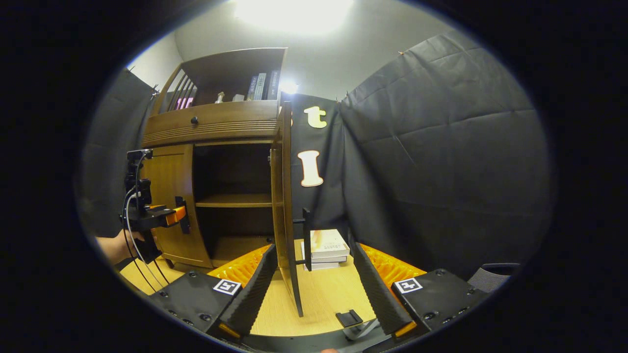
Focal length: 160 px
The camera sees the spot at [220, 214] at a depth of 30.7 inches.
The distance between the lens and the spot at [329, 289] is 17.6 inches.
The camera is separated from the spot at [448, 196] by 18.3 inches.
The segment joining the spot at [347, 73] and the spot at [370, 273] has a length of 82.9 inches.
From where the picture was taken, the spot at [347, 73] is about 58.1 inches away.
